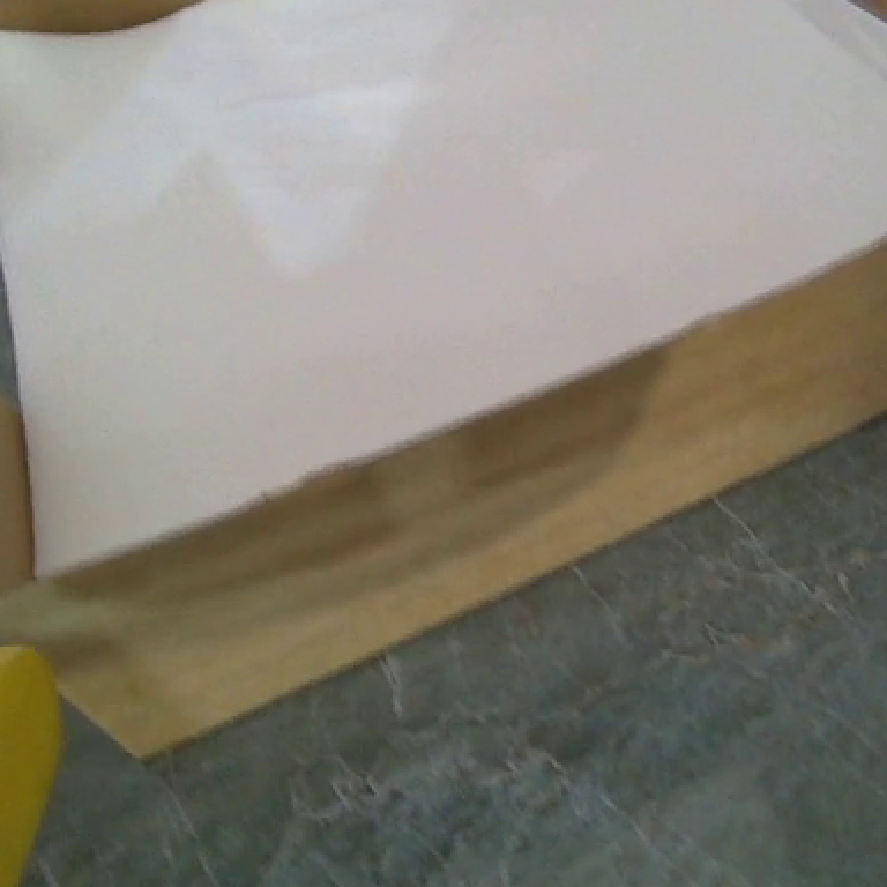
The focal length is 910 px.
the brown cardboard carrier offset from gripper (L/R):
left: 5.0 cm
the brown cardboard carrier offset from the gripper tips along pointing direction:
3.6 cm
